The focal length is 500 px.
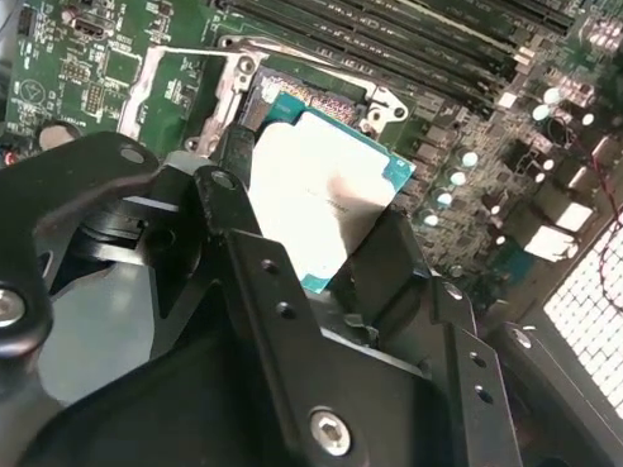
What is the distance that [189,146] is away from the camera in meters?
0.265

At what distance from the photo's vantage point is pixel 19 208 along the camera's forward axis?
74 mm

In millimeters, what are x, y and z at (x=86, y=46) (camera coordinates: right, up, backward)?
(-110, 92, -235)

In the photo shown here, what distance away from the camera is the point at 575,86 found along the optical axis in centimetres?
26.5

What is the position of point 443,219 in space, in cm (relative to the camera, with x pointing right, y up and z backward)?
(7.8, 0.9, -30.2)

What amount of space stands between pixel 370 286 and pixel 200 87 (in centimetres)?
15.8

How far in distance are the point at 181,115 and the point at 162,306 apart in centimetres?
17.6

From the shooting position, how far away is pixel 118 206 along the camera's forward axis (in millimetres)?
98

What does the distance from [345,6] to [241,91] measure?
0.064 metres

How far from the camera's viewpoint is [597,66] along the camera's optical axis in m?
0.260

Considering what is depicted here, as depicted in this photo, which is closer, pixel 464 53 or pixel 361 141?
pixel 361 141

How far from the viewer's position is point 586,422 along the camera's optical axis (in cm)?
9.9

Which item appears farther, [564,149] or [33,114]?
[564,149]

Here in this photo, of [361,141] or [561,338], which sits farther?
[561,338]

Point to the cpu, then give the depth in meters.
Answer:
[317,200], 0.145 meters

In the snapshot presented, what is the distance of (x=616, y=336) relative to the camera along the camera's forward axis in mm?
246

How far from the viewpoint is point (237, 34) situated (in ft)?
0.778

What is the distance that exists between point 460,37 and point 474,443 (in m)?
0.215
